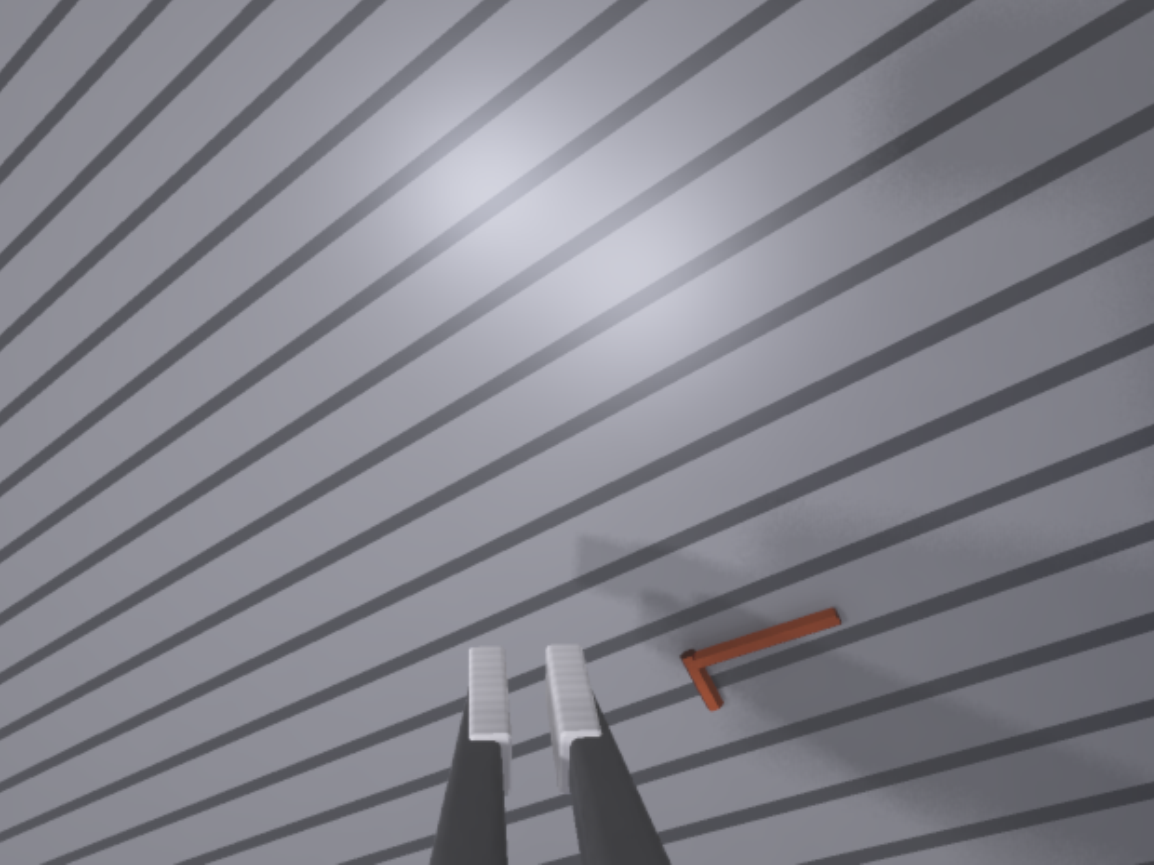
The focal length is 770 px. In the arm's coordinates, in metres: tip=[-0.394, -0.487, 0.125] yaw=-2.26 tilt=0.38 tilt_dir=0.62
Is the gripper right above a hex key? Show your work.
Hex key: at (747, 646)
Where the gripper would land: (584, 562)
Gap right in the picture ≈ 0.043 m
Gap up in the picture ≈ -0.014 m
Picture right, in the arm's axes = (cos(yaw), sin(yaw)) = (cos(-2.26), sin(-2.26)) = (-0.636, -0.772)
Picture up, in the arm's axes = (-sin(yaw), cos(yaw)) = (0.772, -0.636)
Move = gap right · picture right + gap up · picture up = 0.043 · (-0.636, -0.772) + (-0.014) · (0.772, -0.636) = (-0.038, -0.024) m
Target = tip + move = (-0.394, -0.487) + (-0.038, -0.024) = (-0.432, -0.511) m
Distance to move = √((-0.038)² + (-0.024)²) = 0.045 m
Lined up (within 0.02 m)? 0.045 ≥ 0.02, so no
